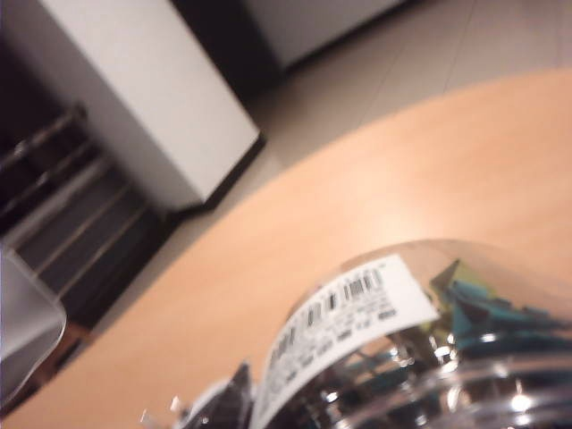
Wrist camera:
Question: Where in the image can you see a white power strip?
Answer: I don't see any white power strip in this image.

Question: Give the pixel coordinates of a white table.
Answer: This image doesn't seem to have a white table in it.

Question: What is the distance between the camera and pixel column 211, row 120? Roughly is fine.
Answer: 11ft

